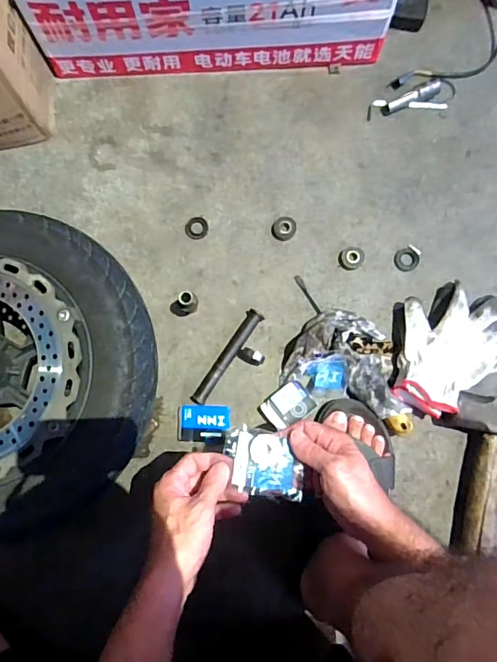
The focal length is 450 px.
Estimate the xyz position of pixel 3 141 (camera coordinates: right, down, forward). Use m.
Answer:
(-0.356, -0.274, 0.650)

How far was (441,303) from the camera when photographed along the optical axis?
1.982ft

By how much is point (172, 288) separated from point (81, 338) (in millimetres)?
162

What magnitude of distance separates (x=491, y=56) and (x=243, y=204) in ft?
1.42

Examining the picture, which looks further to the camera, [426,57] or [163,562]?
[426,57]

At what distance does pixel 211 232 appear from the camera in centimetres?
64.0

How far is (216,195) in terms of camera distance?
650 mm

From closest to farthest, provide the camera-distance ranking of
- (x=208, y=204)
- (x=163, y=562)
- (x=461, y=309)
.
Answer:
(x=163, y=562)
(x=461, y=309)
(x=208, y=204)

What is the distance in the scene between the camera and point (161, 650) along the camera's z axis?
1.127ft

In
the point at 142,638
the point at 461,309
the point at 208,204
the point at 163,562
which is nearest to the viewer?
the point at 142,638

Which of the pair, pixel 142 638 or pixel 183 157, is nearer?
pixel 142 638

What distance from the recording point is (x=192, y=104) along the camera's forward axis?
0.68m

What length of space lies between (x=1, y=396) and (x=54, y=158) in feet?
1.18

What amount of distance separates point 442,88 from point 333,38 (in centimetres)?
17.3

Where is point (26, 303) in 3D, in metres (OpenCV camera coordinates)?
(-0.256, -0.031, 0.506)

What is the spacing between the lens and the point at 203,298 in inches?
24.51

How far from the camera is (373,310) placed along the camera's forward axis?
0.62 meters

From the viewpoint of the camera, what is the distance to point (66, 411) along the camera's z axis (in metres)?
0.48

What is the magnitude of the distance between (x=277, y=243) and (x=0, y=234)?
14.00 inches

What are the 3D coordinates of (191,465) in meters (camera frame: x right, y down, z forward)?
(-0.059, 0.139, 0.451)

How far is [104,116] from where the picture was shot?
2.232ft

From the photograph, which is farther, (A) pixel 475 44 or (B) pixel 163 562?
(A) pixel 475 44

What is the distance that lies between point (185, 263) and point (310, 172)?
8.75 inches
